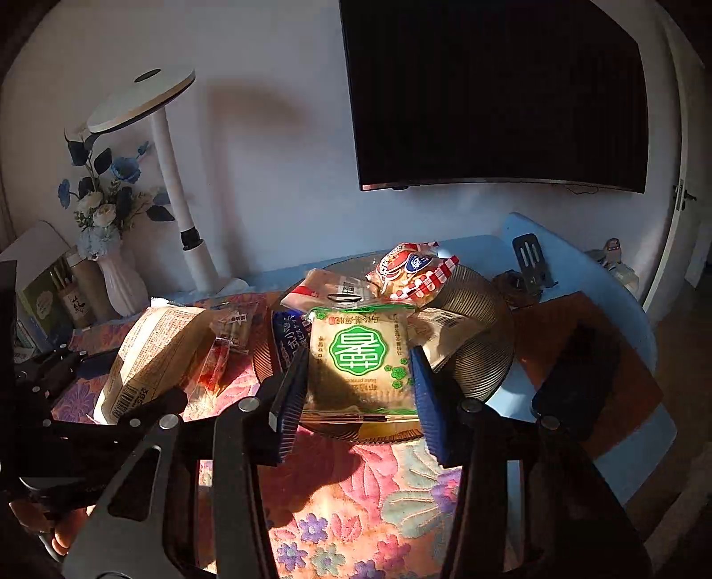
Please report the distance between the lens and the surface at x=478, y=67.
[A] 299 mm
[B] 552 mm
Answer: [A]
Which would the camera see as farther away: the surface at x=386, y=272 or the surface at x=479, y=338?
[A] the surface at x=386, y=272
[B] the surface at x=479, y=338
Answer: [A]
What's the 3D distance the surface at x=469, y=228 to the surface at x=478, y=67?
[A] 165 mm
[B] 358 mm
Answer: [B]
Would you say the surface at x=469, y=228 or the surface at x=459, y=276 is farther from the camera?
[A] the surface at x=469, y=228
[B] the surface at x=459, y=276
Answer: [A]
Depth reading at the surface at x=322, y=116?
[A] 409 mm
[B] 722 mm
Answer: [A]
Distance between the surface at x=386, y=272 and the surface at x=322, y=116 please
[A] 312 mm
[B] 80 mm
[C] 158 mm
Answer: [A]
